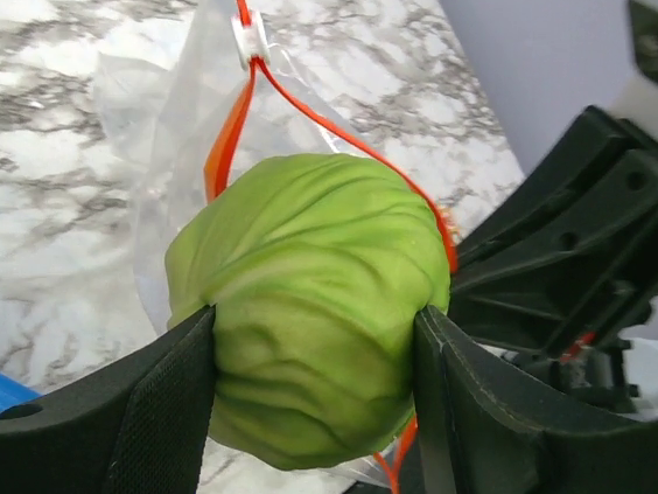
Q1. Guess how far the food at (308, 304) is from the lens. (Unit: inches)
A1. Estimated at 4.8 inches.

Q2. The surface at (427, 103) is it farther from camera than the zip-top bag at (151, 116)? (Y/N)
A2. Y

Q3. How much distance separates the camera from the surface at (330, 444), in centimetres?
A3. Roughly 12.9 centimetres from the viewpoint.

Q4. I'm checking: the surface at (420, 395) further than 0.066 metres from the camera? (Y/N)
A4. Y

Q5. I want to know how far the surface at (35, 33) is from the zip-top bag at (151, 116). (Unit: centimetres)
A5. Somewhere around 10.7 centimetres.

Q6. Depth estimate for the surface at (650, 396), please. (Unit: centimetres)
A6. Close to 46.7 centimetres.

